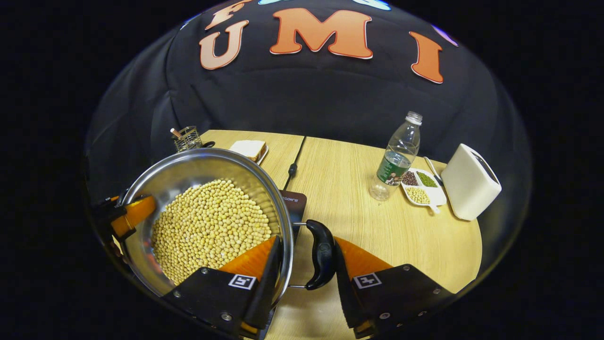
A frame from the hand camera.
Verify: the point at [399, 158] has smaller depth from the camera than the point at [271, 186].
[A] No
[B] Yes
[A] No
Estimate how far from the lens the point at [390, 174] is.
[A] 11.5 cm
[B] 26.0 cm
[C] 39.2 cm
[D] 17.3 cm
[B] 26.0 cm
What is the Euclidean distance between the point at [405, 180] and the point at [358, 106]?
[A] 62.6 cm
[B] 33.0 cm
[B] 33.0 cm
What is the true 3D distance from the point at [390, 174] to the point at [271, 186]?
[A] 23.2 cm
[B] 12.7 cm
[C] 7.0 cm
[A] 23.2 cm
